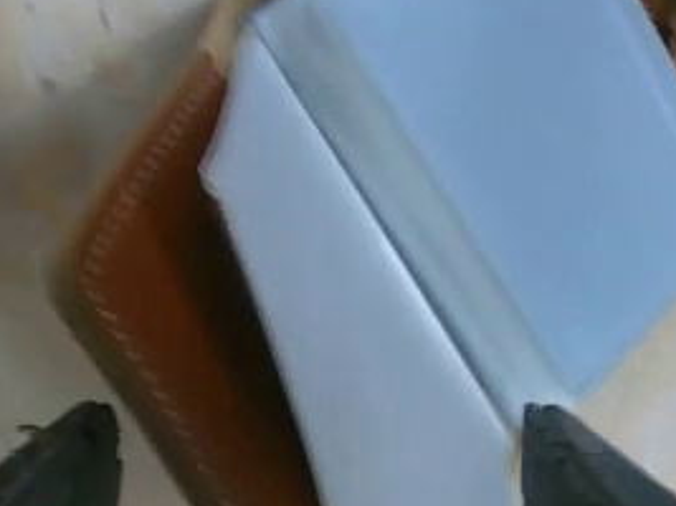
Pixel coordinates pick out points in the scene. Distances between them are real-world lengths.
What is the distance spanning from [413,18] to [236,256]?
66 millimetres

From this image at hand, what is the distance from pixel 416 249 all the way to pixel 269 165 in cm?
4.3

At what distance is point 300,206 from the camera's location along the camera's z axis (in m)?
0.158

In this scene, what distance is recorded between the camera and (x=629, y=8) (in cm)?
20.8

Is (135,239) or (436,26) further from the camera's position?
(436,26)

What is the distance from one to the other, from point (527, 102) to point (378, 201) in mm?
35

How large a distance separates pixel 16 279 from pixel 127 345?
58 millimetres

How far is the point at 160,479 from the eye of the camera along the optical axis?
18.4cm

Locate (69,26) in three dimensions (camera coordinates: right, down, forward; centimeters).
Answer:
(-4.2, -3.5, 17.1)

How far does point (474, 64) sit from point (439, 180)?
21mm

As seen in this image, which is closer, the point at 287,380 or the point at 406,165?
the point at 287,380

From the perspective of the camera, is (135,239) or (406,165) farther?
(406,165)

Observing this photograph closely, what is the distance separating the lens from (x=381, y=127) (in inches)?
7.19

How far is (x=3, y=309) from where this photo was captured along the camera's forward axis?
168mm

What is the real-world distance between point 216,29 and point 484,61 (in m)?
0.048

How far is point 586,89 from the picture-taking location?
0.668 feet

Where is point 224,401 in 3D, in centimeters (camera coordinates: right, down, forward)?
(-1.4, 1.8, 13.1)

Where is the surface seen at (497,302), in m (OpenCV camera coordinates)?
(0.028, 0.009, 0.196)

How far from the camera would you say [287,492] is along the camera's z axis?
13.9 cm

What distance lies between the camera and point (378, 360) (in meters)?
0.165

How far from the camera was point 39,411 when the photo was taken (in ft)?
0.564
